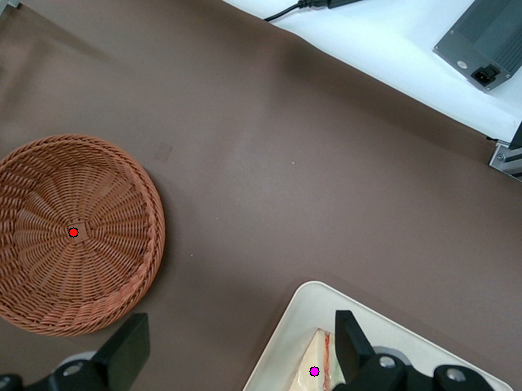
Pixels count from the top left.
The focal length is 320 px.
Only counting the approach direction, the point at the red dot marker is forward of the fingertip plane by 33.5 cm.
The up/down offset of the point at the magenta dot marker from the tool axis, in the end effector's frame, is 26.6 cm down.
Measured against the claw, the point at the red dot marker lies left.
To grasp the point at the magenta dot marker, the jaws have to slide right.
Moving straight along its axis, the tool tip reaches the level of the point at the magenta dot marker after 28.8 cm.
